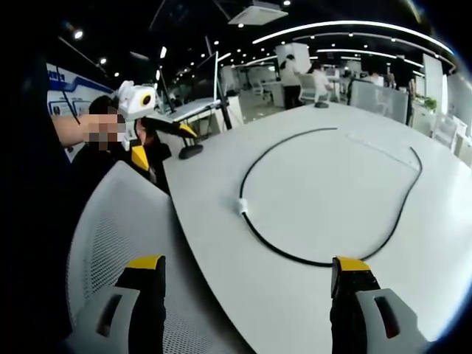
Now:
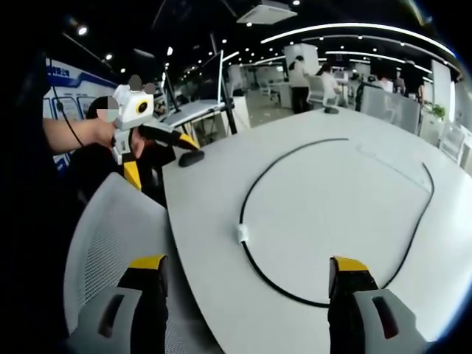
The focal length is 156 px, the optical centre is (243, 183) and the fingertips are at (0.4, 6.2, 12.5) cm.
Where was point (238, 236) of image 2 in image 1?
[239, 208]
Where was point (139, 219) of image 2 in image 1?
[144, 204]
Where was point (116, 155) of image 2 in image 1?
[124, 141]
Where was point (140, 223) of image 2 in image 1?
[145, 208]
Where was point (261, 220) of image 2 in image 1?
[259, 198]
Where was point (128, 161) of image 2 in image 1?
[136, 145]
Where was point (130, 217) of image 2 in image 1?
[136, 202]
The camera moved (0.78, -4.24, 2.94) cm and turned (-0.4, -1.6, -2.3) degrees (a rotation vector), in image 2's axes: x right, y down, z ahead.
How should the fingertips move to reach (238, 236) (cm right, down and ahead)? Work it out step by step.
Match in image 1: (239, 208)
Lens distortion: small
With the camera's turn undone = (239, 208) rotated by (0.4, 1.6, 2.3) degrees = (242, 207)
Parallax in y = 207 - 236 = -29 px
Pixels from centre = 207 - 183 = 24 px
Depth = (focal length * move down - pixels from centre * move ahead) / parallax = (156 * (-4.24) - 24 * 2.94) / (-29) = (-661.44 - 70.56) / (-29) = -732 / (-29) = 25.2 cm
Right of the camera ≈ -0.7 cm
Down from the camera ≈ 8.8 cm
Offset = (right, down, depth) - fingertips = (-0.7, 8.8, 25.2) - (0.4, 6.2, 12.5) = (-1.1, 2.6, 12.7) cm
If I closed now, would that point be between the fingertips? no
